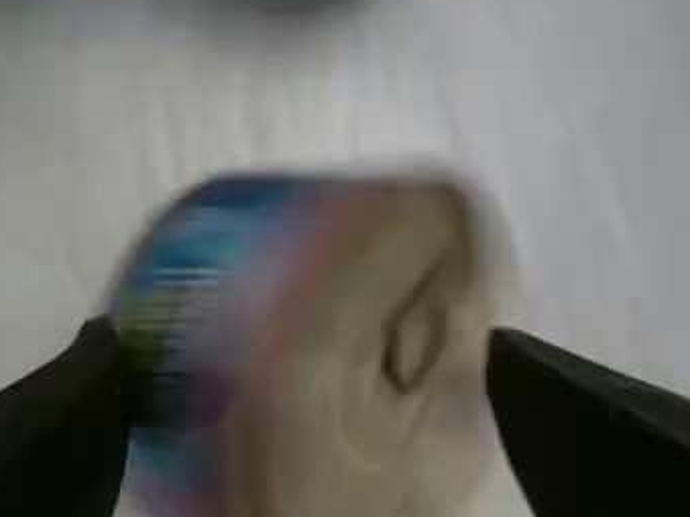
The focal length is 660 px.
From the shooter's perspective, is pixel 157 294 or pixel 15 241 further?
pixel 15 241

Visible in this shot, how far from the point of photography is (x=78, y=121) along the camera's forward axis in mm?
161

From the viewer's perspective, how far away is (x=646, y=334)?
0.583 feet

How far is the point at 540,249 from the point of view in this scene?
175 mm

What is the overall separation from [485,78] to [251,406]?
118 millimetres

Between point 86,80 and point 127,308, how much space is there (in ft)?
0.286

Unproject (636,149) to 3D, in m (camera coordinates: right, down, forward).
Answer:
(0.075, -0.028, 0.181)

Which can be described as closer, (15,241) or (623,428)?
(623,428)

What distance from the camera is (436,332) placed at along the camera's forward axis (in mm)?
119

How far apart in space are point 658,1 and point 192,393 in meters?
0.164

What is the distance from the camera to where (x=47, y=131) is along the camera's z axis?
6.28 inches

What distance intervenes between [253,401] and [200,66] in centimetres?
10.4

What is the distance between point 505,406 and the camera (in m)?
0.106

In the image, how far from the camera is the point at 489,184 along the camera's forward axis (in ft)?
0.573

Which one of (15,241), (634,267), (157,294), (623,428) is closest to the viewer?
(623,428)

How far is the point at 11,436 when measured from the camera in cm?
6.6

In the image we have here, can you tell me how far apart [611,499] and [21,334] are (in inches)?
5.26

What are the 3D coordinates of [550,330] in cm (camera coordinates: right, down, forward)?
(5.1, 1.8, 17.4)

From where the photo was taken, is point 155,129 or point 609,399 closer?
point 609,399

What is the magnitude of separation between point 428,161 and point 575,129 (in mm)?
40

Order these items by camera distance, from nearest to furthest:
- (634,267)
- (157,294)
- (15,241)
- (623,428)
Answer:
(623,428) → (157,294) → (15,241) → (634,267)

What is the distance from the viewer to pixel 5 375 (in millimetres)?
154

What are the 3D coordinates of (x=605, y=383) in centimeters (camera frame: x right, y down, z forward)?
(3.2, 1.6, 8.8)
